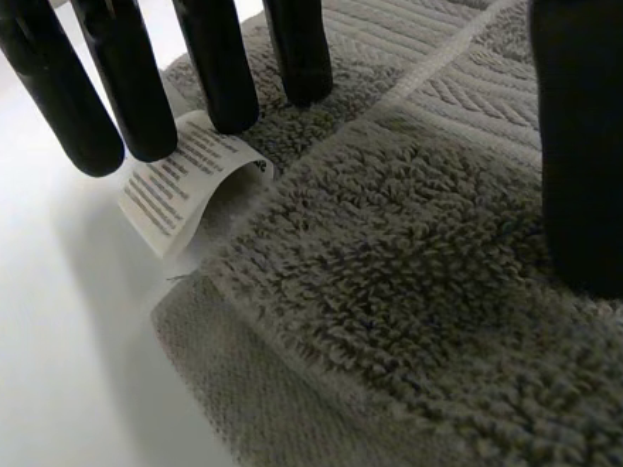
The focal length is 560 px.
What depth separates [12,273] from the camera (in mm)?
180

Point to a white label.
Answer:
[184, 180]

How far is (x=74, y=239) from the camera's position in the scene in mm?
180

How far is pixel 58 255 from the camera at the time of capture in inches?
6.98

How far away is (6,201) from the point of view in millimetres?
218

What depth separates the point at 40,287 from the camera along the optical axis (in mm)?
169

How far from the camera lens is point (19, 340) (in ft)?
0.509

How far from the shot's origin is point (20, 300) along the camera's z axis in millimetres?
168
